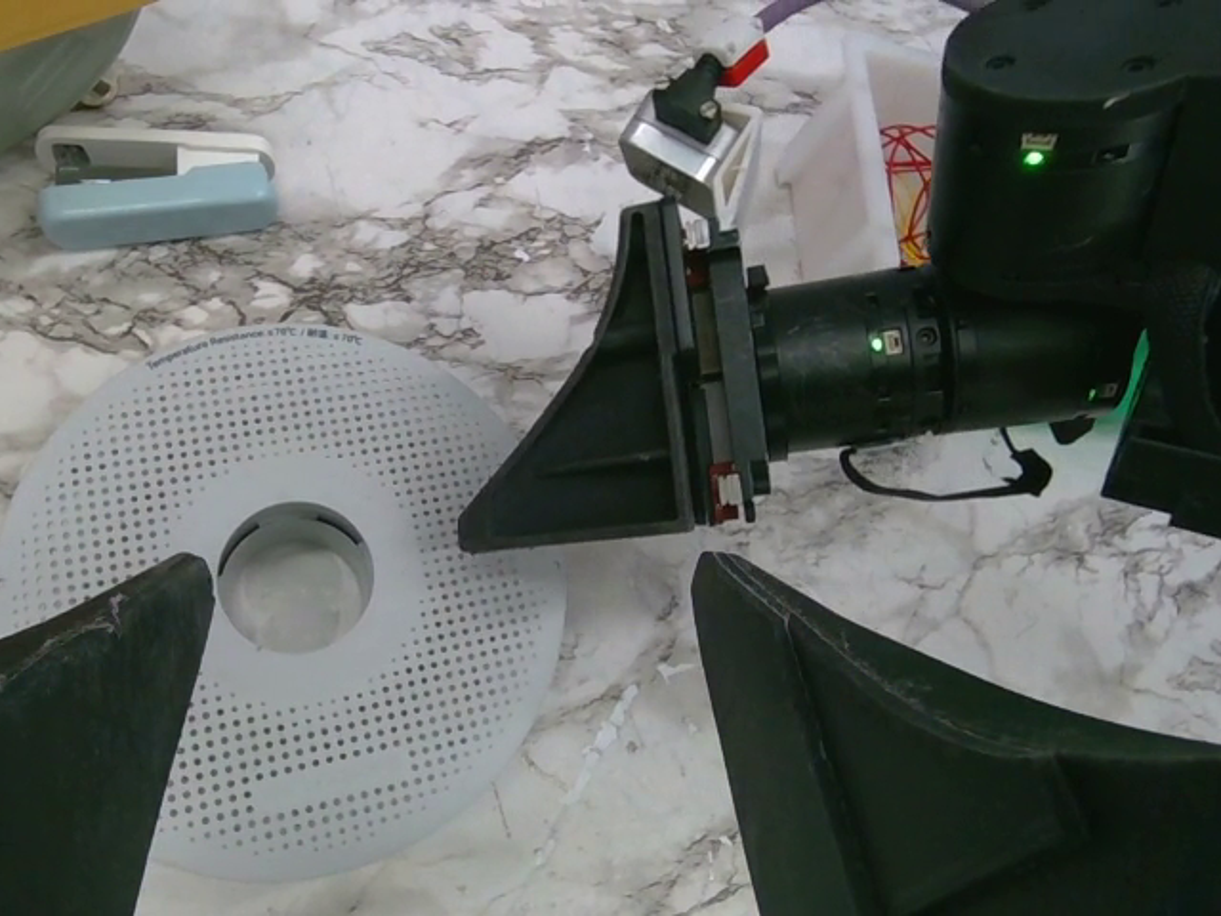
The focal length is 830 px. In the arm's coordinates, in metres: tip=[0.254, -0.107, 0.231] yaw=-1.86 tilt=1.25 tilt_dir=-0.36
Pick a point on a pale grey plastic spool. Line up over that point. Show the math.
Pale grey plastic spool: at (350, 739)
Spot straight below the gripper: (374, 677)
Error right in the picture ≈ -0.007 m
Error up in the picture ≈ -0.021 m
Picture right, in the arm's axes = (cos(yaw), sin(yaw)) = (cos(-1.86), sin(-1.86)) = (-0.285, -0.958)
Picture up, in the arm's axes = (-sin(yaw), cos(yaw)) = (0.958, -0.285)
Move = error right × picture right + error up × picture up = -0.007 × (-0.285, -0.958) + (-0.021) × (0.958, -0.285) = (-0.018, 0.013) m
New position = tip + move = (0.254, -0.107) + (-0.018, 0.013) = (0.236, -0.094) m
Length of the move = √((-0.018)² + 0.013²) = 0.022 m
Lined up already (within 0.02 m)? 0.022 ≥ 0.02, so no
